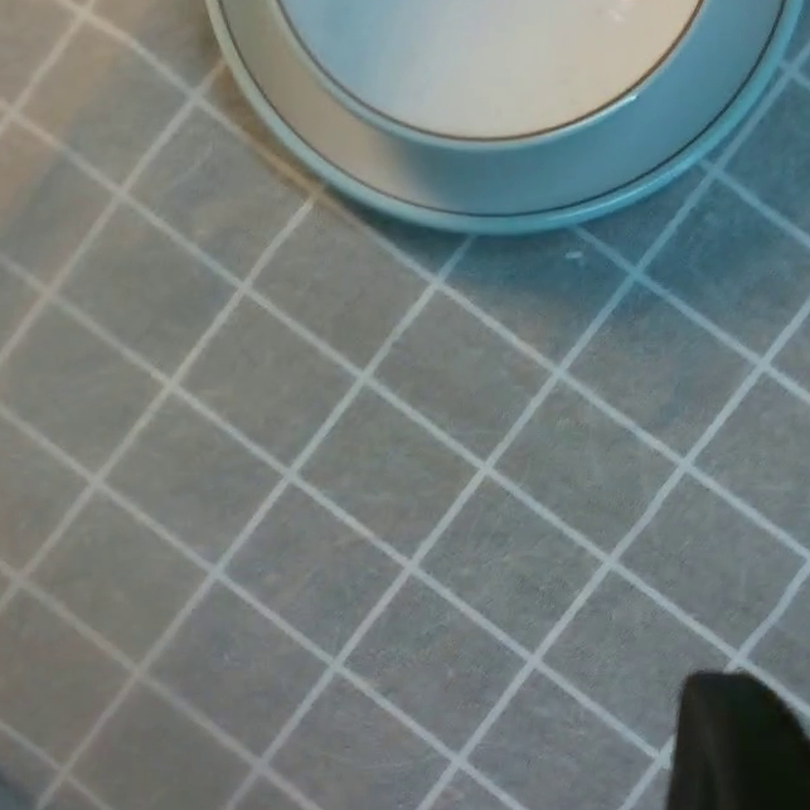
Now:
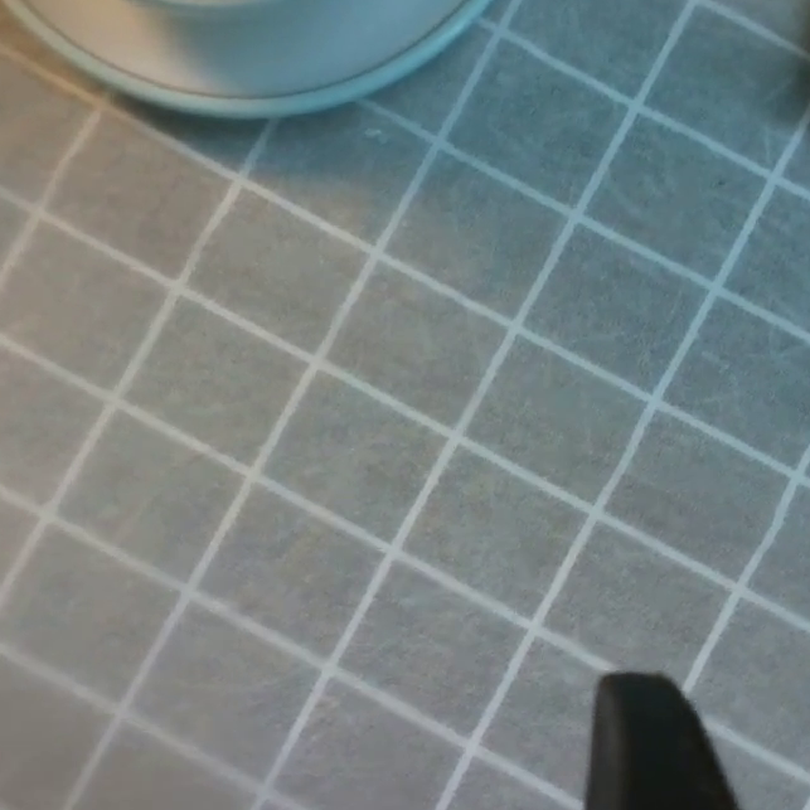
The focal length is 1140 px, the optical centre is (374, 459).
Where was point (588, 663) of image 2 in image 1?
hidden
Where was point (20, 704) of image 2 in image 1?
[165, 745]
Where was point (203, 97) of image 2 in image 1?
[412, 206]
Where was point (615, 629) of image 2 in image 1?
hidden
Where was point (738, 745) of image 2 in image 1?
out of view
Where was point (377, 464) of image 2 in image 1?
[528, 575]
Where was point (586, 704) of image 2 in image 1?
out of view
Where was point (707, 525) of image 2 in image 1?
out of view
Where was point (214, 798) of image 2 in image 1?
out of view
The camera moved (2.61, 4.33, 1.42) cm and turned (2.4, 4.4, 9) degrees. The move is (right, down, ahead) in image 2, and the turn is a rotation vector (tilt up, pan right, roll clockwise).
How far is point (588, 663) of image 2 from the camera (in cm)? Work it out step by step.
In image 1: hidden, so can't triangulate
Depth by eye ~ 33.8 cm
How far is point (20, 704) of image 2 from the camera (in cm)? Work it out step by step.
In image 1: (165, 745)
Lens distortion: small
Without the rotation = (165, 745) rotated by (-2.4, -4.4, -9) degrees = (123, 838)
Disparity in y = 838 - 704 = 134 px
Pixels from centre = 838 - 459 = 379 px
Depth = (focal length * move down - pixels from centre * move ahead) / disparity = (1140 * 4.33 - 379 * 1.42) / 134 = (4936.2 - 538.18) / 134 = 4398.02 / 134 = 32.8 cm
